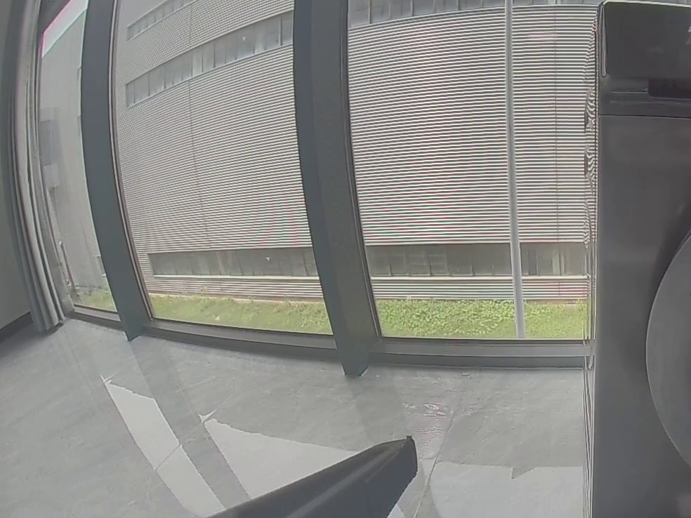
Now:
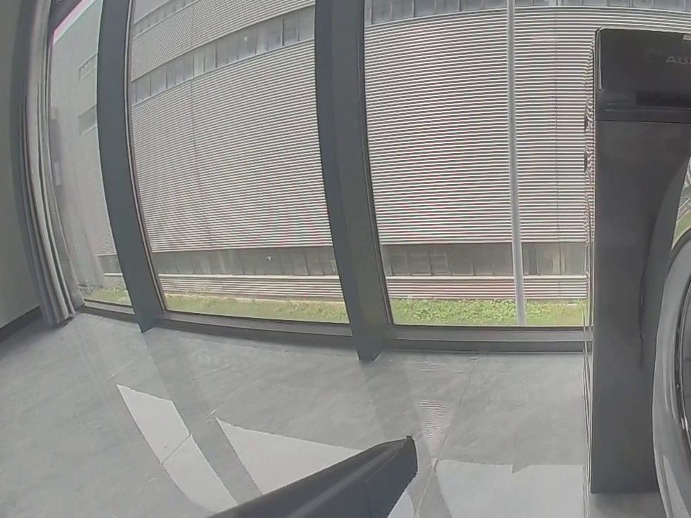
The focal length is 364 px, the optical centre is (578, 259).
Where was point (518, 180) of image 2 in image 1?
[517, 180]
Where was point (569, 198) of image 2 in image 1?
[569, 198]
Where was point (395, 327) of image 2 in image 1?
[383, 339]
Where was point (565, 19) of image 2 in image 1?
[565, 16]
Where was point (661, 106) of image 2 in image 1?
[680, 98]
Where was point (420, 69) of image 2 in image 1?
[408, 64]
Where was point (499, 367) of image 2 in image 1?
[494, 384]
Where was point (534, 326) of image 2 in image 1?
[532, 339]
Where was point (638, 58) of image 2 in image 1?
[652, 39]
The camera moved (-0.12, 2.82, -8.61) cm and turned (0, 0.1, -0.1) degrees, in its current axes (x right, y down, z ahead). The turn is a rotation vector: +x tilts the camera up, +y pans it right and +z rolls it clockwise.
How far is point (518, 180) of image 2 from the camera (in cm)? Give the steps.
In image 1: (517, 180)
Lens distortion: small
Corrected for the turn = (517, 180) rotated by (0, -0.1, 0.1) degrees = (516, 180)
Parallax in x = 516 - 518 = -2 px, too small to triangulate
Estimated depth ≈ 112.7 cm
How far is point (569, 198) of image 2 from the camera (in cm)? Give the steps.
In image 1: (569, 198)
Lens distortion: small
Corrected for the turn = (569, 198) rotated by (0, -0.1, 0.1) degrees = (568, 198)
Parallax in x = 568 - 569 = -1 px, too small to triangulate
Estimated depth ≈ 114.7 cm
